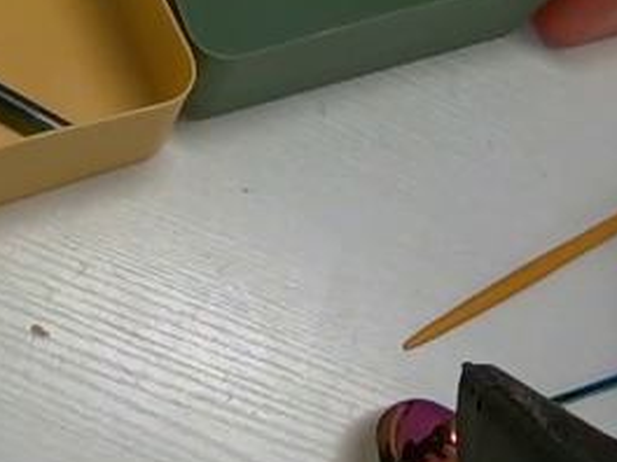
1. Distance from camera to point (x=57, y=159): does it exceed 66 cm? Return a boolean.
false
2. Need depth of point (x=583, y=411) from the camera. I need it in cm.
I'd estimate 39.9 cm.
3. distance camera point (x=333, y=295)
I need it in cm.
Its depth is about 38.0 cm.
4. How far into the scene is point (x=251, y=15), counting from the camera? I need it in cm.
Its depth is about 40.3 cm.
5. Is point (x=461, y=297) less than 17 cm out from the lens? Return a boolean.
false
